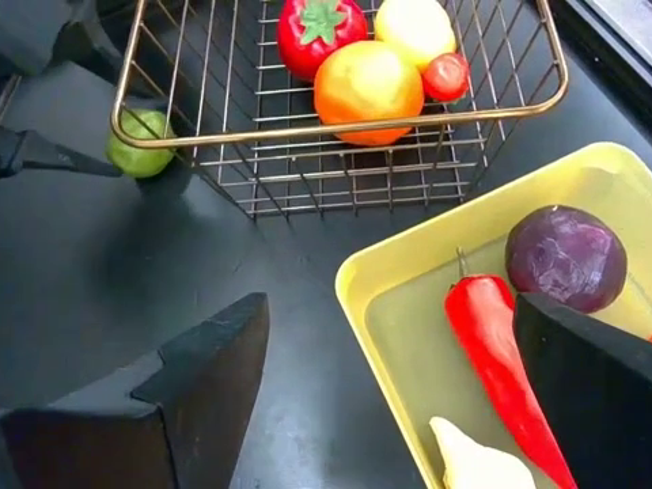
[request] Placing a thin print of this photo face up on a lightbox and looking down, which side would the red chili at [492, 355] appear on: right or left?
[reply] Right.
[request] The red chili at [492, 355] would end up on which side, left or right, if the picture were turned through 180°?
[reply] Left.
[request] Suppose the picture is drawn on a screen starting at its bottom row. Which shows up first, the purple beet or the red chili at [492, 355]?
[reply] The red chili.
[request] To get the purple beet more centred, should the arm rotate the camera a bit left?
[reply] No.
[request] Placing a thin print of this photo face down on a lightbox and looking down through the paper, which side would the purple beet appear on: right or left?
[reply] Left.
